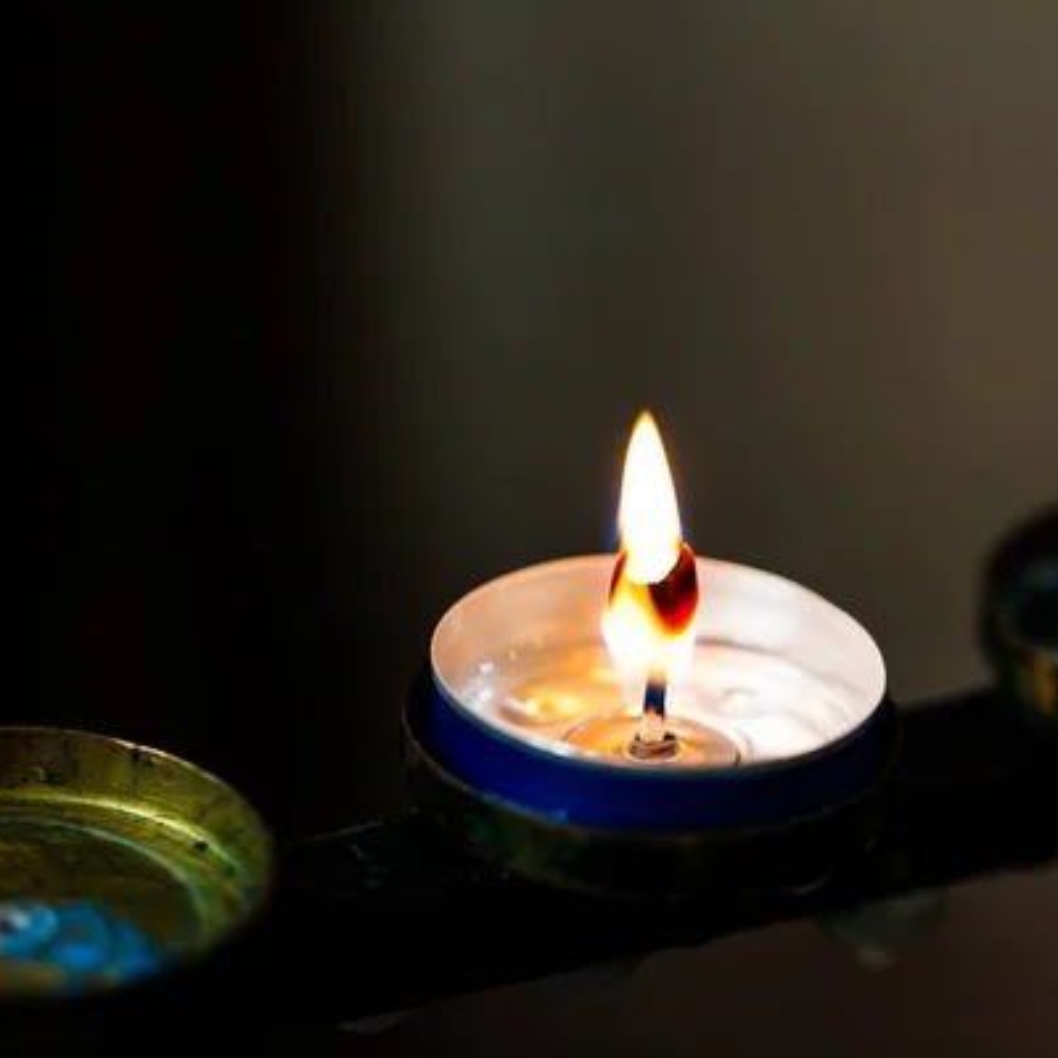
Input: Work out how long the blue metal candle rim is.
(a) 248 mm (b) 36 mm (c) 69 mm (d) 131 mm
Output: b
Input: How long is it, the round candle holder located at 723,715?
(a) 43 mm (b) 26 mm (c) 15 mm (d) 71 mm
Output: a
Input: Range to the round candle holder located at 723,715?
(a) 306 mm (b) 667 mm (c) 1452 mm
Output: a
